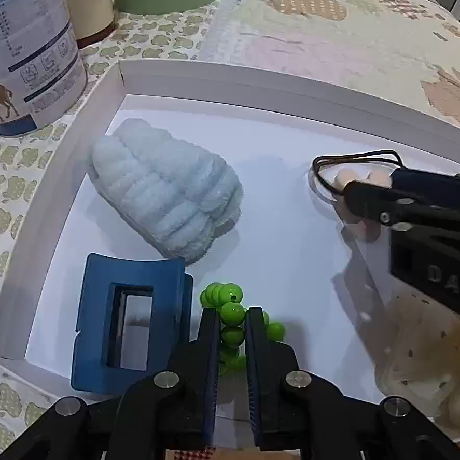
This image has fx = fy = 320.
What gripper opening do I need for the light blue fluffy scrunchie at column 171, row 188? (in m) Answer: approximately 0.049 metres
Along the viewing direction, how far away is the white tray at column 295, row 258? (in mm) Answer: approximately 174 millimetres
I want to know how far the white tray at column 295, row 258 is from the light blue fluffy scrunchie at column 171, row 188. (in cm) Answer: approximately 7.7 centimetres
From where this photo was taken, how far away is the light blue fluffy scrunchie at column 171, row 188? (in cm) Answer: approximately 14.5 centimetres
